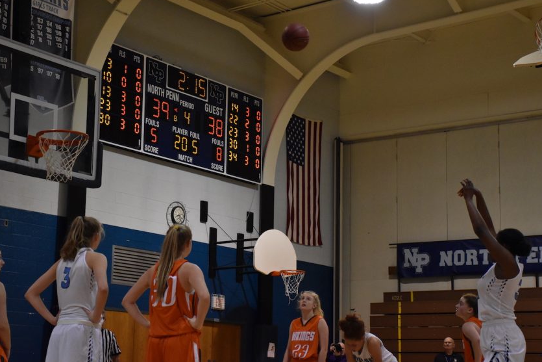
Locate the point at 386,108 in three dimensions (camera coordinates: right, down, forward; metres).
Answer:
(2.59, -1.61, 17.83)

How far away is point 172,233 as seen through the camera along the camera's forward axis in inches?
225

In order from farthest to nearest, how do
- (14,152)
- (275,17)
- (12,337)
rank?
(275,17) → (12,337) → (14,152)

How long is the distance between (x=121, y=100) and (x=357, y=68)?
731 cm

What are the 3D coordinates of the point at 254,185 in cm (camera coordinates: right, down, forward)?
(-32, 9, 1558)

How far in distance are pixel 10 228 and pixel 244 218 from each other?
528cm

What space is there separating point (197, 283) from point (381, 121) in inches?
504

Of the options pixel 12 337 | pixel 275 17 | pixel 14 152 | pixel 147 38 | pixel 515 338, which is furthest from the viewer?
pixel 275 17

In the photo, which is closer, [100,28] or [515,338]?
[515,338]

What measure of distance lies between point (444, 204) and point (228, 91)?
535 cm

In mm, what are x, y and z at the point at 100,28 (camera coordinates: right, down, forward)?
(-2583, -2317, 12091)

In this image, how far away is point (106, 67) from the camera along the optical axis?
40.9 feet

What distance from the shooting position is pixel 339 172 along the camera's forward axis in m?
18.0

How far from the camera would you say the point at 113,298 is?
12612 mm

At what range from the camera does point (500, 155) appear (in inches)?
645

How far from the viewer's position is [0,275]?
10929 millimetres

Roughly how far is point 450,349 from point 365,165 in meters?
5.05

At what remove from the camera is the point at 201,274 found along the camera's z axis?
5.62 m

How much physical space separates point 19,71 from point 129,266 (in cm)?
442

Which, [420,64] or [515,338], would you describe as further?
[420,64]

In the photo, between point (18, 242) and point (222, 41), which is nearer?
point (18, 242)

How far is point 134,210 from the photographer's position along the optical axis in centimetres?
1321

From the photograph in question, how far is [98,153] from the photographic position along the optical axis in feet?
33.1
